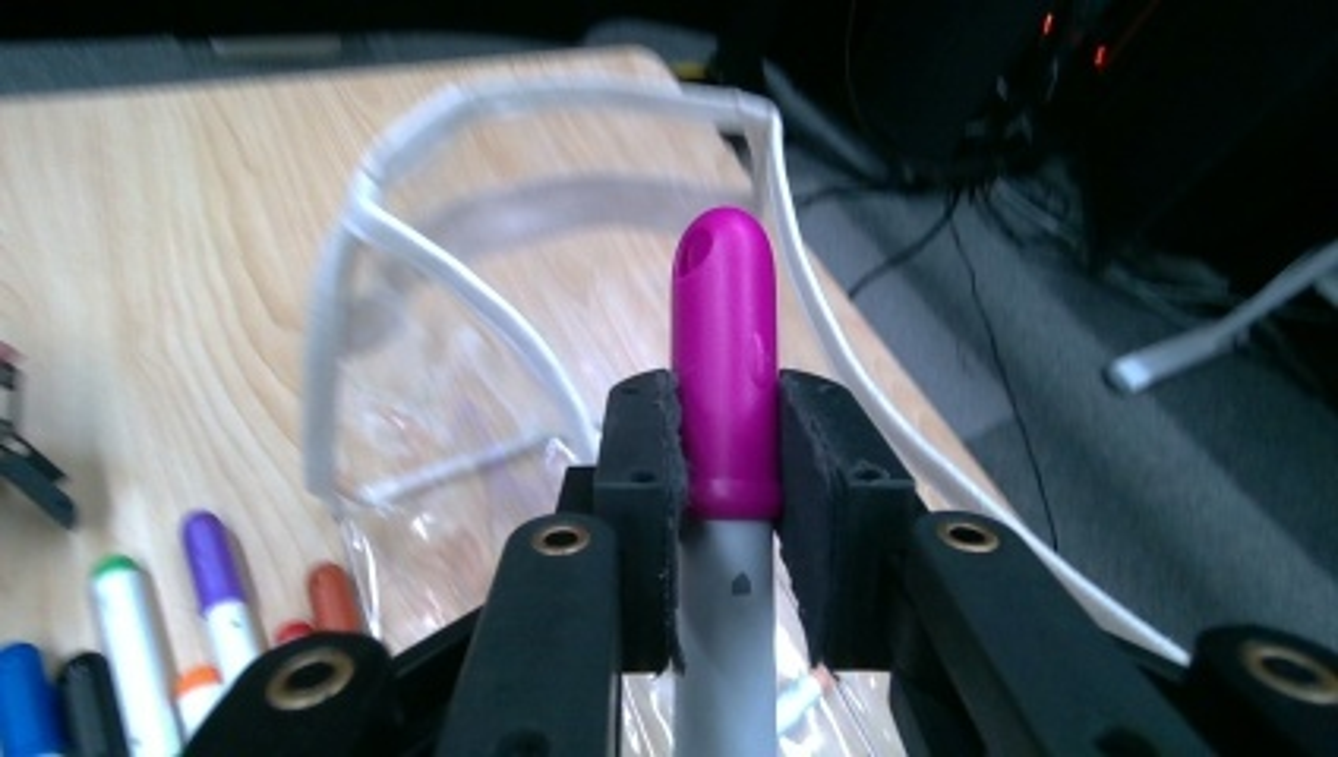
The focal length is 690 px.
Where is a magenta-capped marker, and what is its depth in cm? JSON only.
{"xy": [721, 339], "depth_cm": 10.6}
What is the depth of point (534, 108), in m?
0.234
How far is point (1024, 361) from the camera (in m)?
1.484
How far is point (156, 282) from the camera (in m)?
0.371
